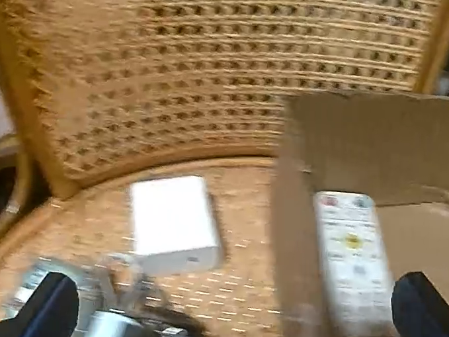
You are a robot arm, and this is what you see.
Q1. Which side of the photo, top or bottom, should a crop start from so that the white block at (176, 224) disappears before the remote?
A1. top

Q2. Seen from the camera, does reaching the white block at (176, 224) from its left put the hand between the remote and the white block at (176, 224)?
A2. no

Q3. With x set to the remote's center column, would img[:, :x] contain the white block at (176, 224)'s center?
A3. yes

